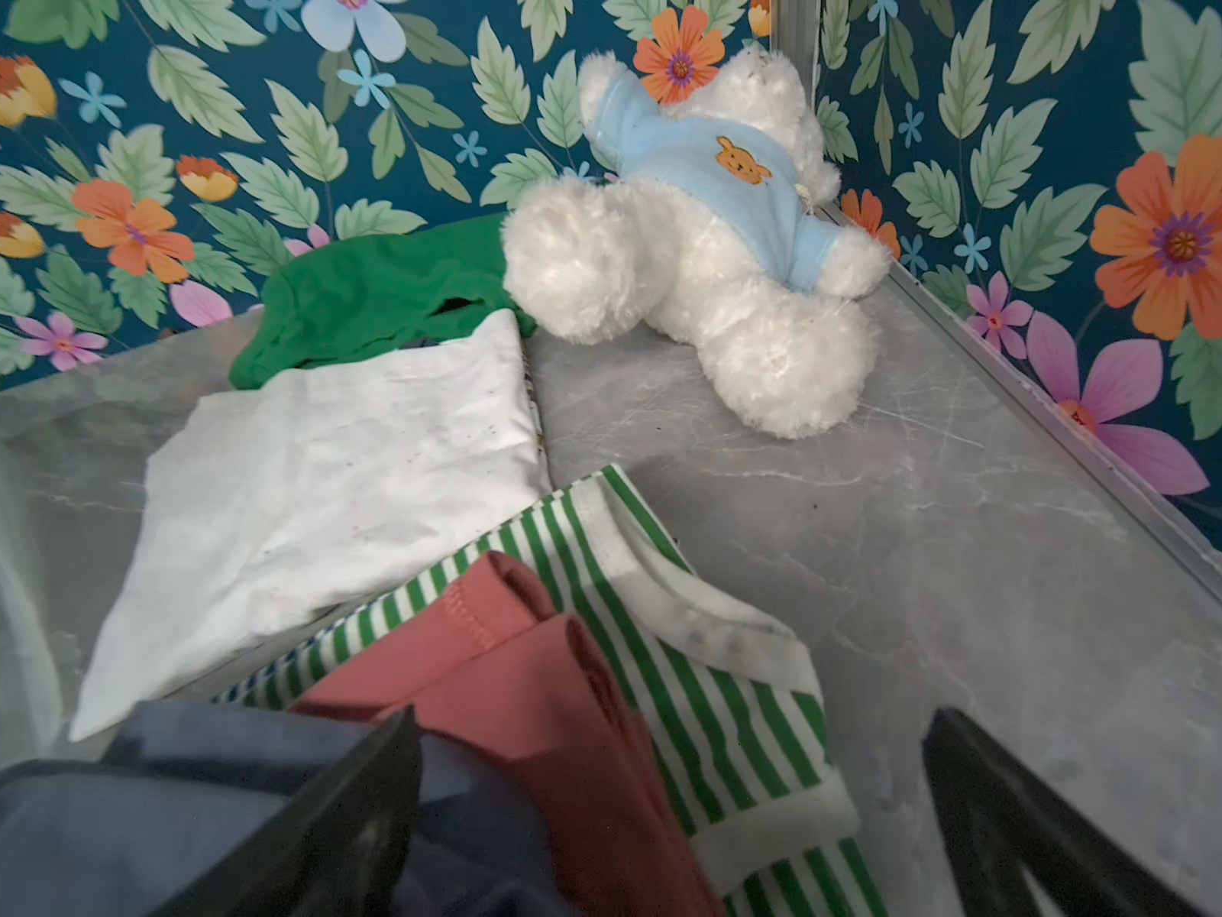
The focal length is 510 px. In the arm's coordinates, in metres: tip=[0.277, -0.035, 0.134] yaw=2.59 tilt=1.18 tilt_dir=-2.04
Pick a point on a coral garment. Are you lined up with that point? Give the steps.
Coral garment: at (502, 673)
Spot straight below the gripper: (693, 800)
Gap right in the image ≈ -0.044 m
Gap up in the image ≈ 0.021 m
Image right, in the arm's axes = (cos(yaw), sin(yaw)) = (cos(2.59), sin(2.59)) = (-0.852, 0.524)
Image up, in the arm's axes = (-sin(yaw), cos(yaw)) = (-0.524, -0.852)
Move = gap right × image right + gap up × image up = -0.044 × (-0.852, 0.524) + 0.021 × (-0.524, -0.852) = (0.026, -0.041) m
Target = tip + move = (0.277, -0.035) + (0.026, -0.041) = (0.303, -0.076) m
Distance to move = √(0.026² + (-0.041)²) = 0.049 m
Lined up (within 0.02 m)? 0.049 ≥ 0.02, so no
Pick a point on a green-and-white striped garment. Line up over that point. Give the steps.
Green-and-white striped garment: at (756, 791)
Spot straight below the gripper: (693, 800)
Gap right in the image ≈ 0.017 m
Gap up in the image ≈ 0.001 m
Image right, in the arm's axes = (cos(yaw), sin(yaw)) = (cos(2.59), sin(2.59)) = (-0.852, 0.524)
Image up, in the arm's axes = (-sin(yaw), cos(yaw)) = (-0.524, -0.852)
Move = gap right × image right + gap up × image up = 0.017 × (-0.852, 0.524) + 0.001 × (-0.524, -0.852) = (-0.015, 0.008) m
Target = tip + move = (0.277, -0.035) + (-0.015, 0.008) = (0.262, -0.027) m
Distance to move = √((-0.015)² + 0.008²) = 0.017 m
Lined up to begin with (within 0.02 m)? 0.017 < 0.02, so yes
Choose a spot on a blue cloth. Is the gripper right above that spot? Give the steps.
Blue cloth: at (710, 157)
Spot straight below the gripper: (693, 800)
Gap right in the image ≈ 0.025 m
Gap up in the image ≈ 0.274 m
Image right, in the arm's axes = (cos(yaw), sin(yaw)) = (cos(2.59), sin(2.59)) = (-0.852, 0.524)
Image up, in the arm's axes = (-sin(yaw), cos(yaw)) = (-0.524, -0.852)
Move = gap right × image right + gap up × image up = 0.025 × (-0.852, 0.524) + 0.274 × (-0.524, -0.852) = (-0.165, -0.220) m
Target = tip + move = (0.277, -0.035) + (-0.165, -0.220) = (0.112, -0.255) m
Distance to move = √((-0.165)² + (-0.220)²) = 0.275 m
Lined up (within 0.02 m)? 0.275 ≥ 0.02, so no
